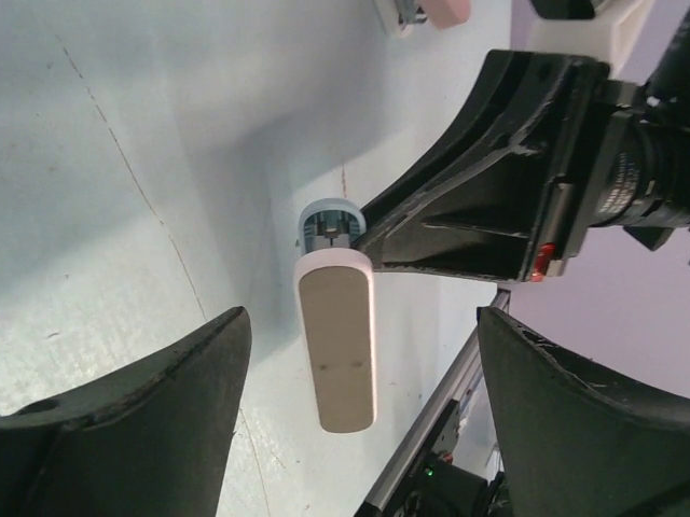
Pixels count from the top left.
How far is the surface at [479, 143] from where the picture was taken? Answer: 19.8 centimeters
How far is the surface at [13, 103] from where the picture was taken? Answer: 13.1 centimeters
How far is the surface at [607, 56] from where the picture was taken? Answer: 18.9 centimeters
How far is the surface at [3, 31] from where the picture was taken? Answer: 12.6 centimeters
